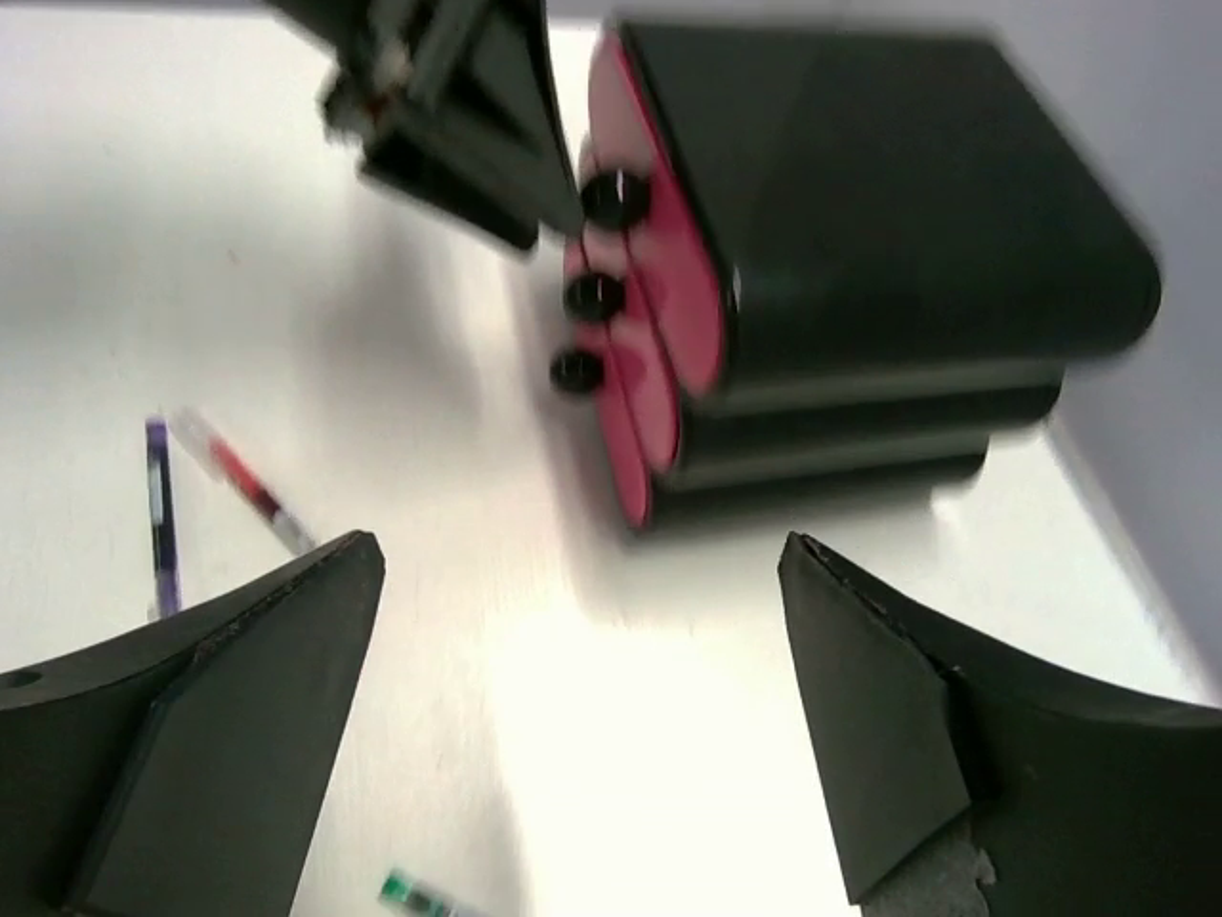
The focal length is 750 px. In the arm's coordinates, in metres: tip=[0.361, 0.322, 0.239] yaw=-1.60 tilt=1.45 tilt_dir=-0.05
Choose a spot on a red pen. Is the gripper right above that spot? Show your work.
Red pen: pixel (249, 488)
Where the gripper would land: (502, 763)
Error right in the image ~ -0.138 m
Error up in the image ~ 0.124 m
Image right, in the arm's axes = (cos(yaw), sin(yaw)) = (cos(-1.60), sin(-1.60)) = (-0.029, -1.000)
Image up, in the arm's axes = (-sin(yaw), cos(yaw)) = (1.000, -0.029)
Move = error right * image right + error up * image up = -0.138 * (-0.029, -1.000) + 0.124 * (1.000, -0.029) = (0.128, 0.134) m
New position = tip + move = (0.361, 0.322) + (0.128, 0.134) = (0.489, 0.456) m
Length of the move = sqrt(0.128**2 + 0.134**2) = 0.185 m
Lined up (within 0.02 m)? 0.185 >= 0.02, so no
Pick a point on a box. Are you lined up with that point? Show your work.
Box: pixel (860, 232)
Where the gripper would land: (502, 763)
Error right in the image ~ 0.103 m
Error up in the image ~ 0.153 m
Image right, in the arm's axes = (cos(yaw), sin(yaw)) = (cos(-1.60), sin(-1.60)) = (-0.029, -1.000)
Image up, in the arm's axes = (-sin(yaw), cos(yaw)) = (1.000, -0.029)
Move = error right * image right + error up * image up = 0.103 * (-0.029, -1.000) + 0.153 * (1.000, -0.029) = (0.150, -0.107) m
New position = tip + move = (0.361, 0.322) + (0.150, -0.107) = (0.511, 0.215) m
Length of the move = sqrt(0.150**2 + (-0.107)**2) = 0.184 m
Lined up (within 0.02 m)? 0.184 >= 0.02, so no
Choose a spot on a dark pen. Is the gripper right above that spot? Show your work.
Dark pen: pixel (161, 516)
Where the gripper would land: (502, 763)
Error right in the image ~ -0.174 m
Error up in the image ~ 0.104 m
Image right, in the arm's axes = (cos(yaw), sin(yaw)) = (cos(-1.60), sin(-1.60)) = (-0.029, -1.000)
Image up, in the arm's axes = (-sin(yaw), cos(yaw)) = (1.000, -0.029)
Move = error right * image right + error up * image up = -0.174 * (-0.029, -1.000) + 0.104 * (1.000, -0.029) = (0.109, 0.171) m
New position = tip + move = (0.361, 0.322) + (0.109, 0.171) = (0.470, 0.493) m
Length of the move = sqrt(0.109**2 + 0.171**2) = 0.203 m
Lined up (within 0.02 m)? 0.203 >= 0.02, so no
